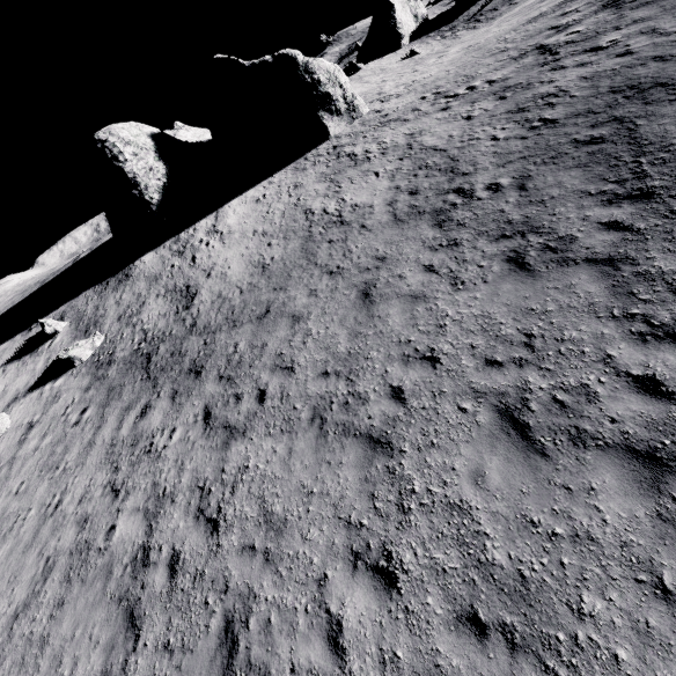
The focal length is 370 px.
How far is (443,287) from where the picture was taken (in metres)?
9.43

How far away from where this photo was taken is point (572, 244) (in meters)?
8.13

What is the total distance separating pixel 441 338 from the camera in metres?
8.29

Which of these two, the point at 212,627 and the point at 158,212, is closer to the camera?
the point at 212,627

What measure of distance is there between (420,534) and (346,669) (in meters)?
1.97

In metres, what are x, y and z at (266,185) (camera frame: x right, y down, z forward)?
(-4.65, -9.96, 23.86)

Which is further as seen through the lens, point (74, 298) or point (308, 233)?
point (74, 298)

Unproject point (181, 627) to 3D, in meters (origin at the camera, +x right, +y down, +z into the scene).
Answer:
(-2.80, 5.16, 6.72)

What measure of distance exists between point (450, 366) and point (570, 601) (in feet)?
13.4

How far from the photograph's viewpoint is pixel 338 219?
51.3 feet

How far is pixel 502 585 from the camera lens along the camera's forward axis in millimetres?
4845

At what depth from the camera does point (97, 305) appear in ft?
70.0

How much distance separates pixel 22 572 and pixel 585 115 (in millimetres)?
20665

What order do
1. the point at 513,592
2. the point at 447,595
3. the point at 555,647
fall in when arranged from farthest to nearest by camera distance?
the point at 447,595 > the point at 513,592 > the point at 555,647

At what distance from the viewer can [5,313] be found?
29.1m

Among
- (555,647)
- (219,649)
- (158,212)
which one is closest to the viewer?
(555,647)

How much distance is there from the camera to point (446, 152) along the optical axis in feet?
49.1

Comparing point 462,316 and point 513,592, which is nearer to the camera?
point 513,592

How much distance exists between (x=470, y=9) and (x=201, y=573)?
71.2 m

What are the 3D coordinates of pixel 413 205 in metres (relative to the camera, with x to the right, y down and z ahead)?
(2.73, -4.80, 13.26)

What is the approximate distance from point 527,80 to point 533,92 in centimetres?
173

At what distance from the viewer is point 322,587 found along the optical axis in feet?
19.6

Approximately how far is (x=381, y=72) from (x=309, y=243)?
41.3m
